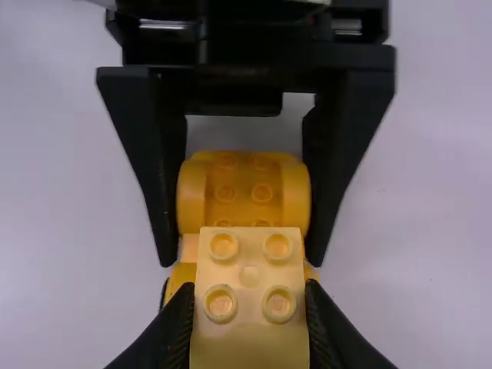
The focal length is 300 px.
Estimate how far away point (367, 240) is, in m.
0.153
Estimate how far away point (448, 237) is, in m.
0.154
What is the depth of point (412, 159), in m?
0.176
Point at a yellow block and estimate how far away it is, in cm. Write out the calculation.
Location: (250, 309)
Edges: (195, 298), (304, 298)
Apparent size = 304 - 195 = 109 px
True size ≈ 3.2 cm
Distance = focal length × true size / apparent size = 300 × 3.2 / 109 = 8.8 cm
